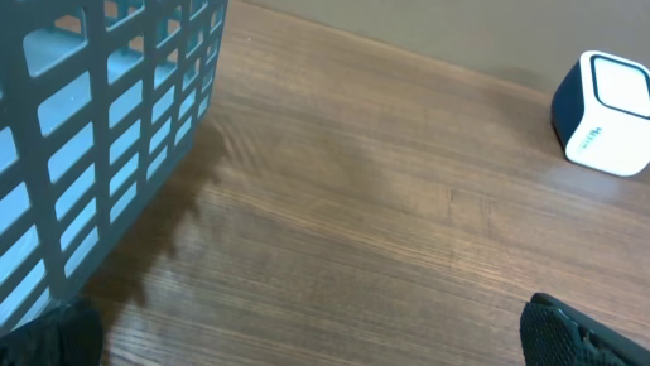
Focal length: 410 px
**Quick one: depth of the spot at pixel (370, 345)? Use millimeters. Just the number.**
251

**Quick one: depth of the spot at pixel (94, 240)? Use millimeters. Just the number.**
206

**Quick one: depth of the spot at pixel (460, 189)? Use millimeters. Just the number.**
379

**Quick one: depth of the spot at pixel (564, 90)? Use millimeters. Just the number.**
494

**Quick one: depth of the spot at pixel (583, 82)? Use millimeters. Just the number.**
452

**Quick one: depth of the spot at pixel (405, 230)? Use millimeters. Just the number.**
327

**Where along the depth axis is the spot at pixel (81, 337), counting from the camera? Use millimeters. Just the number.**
84

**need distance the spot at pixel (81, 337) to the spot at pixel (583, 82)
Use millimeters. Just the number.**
518

